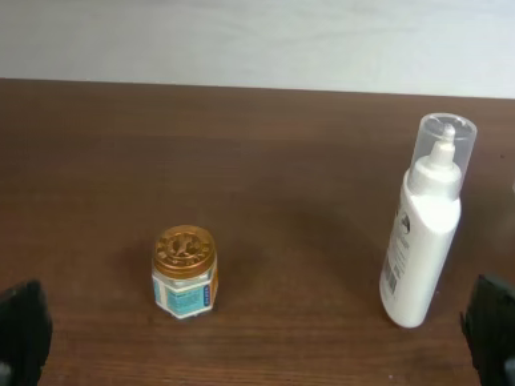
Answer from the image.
Input: In photo terms, if a rope tied to the white bottle at (427, 213) is pulled rightwards, does the white bottle at (427, 213) move toward the centre or away from the centre?
Output: Away from the centre
Input: Name the side of the jar where the white bottle at (427, 213) isn't, right or left.
Output: Left
